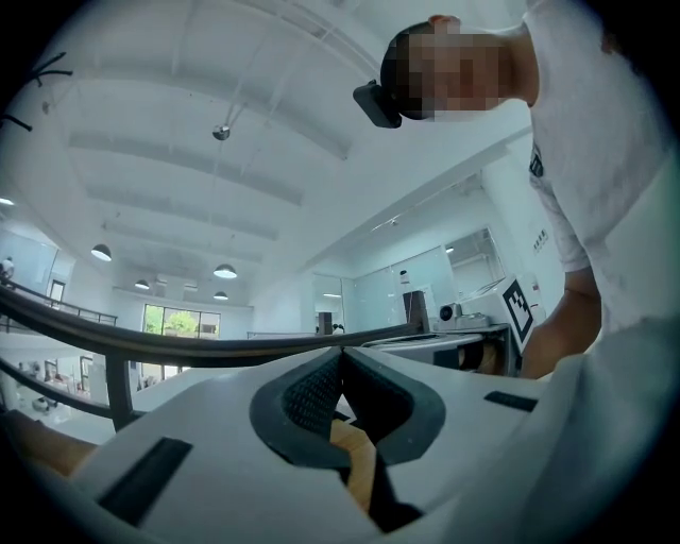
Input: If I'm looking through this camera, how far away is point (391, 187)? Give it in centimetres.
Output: 187 centimetres
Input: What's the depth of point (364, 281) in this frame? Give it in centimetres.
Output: 515 centimetres
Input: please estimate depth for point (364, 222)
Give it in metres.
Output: 2.18 metres
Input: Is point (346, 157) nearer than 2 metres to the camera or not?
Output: nope
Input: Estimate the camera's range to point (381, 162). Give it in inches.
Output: 81 inches
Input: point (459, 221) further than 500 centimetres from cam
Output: nope
